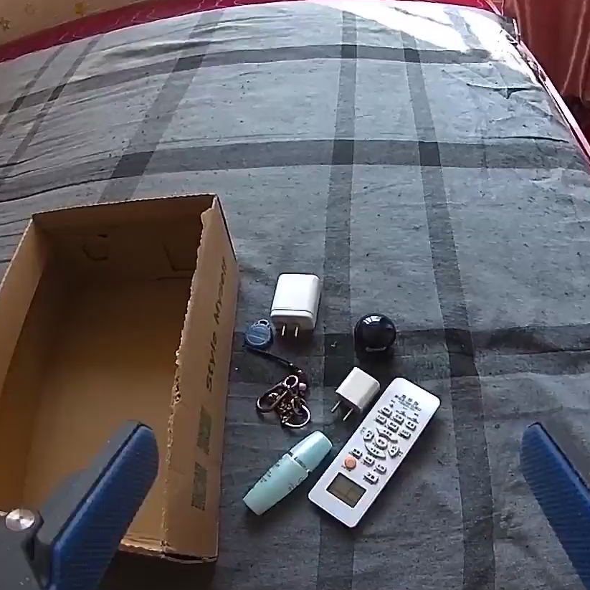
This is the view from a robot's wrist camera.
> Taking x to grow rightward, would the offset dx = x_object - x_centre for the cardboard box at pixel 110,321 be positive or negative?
Negative.
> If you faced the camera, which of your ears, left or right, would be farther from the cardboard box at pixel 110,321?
Left.
